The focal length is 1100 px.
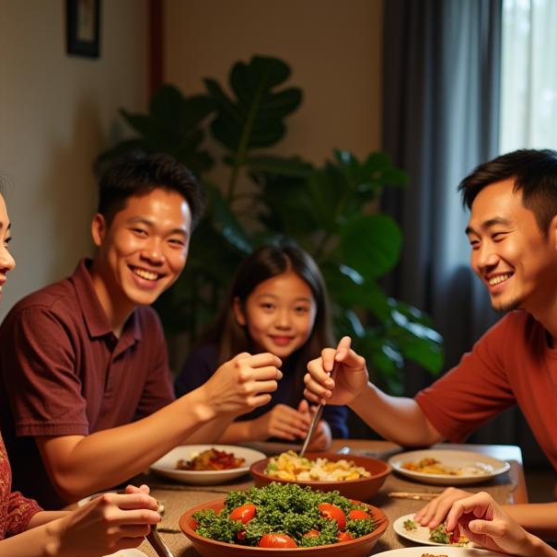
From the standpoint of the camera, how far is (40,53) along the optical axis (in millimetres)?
4313

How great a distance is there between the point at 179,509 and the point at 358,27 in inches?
151

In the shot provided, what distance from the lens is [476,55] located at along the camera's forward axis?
5380mm

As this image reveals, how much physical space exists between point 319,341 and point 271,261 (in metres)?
0.27

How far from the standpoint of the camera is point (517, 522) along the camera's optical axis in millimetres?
2006

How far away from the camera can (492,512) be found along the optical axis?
71.7 inches

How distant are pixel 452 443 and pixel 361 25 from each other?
311 centimetres

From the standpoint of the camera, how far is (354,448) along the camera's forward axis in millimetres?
2871

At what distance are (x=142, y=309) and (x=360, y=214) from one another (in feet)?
7.62

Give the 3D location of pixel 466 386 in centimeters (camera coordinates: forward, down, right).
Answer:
(286, 28, 49)

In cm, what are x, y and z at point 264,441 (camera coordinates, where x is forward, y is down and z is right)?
(293, 44, -4)

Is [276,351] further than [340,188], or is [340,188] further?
[340,188]

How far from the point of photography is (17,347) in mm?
2493

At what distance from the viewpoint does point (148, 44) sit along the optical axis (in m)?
5.67

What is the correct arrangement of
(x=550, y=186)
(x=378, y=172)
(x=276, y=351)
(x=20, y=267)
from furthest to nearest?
(x=378, y=172), (x=20, y=267), (x=276, y=351), (x=550, y=186)

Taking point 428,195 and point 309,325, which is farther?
point 428,195

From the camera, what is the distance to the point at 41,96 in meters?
4.35

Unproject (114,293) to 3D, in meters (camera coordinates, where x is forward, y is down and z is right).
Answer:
(2.78, 0.04, -0.41)

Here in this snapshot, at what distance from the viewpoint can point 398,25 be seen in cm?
542

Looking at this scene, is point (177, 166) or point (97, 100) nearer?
point (177, 166)

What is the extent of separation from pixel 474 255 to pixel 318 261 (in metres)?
2.18

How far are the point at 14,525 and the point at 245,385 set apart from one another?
57cm

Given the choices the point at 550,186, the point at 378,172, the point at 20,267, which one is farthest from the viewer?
the point at 378,172
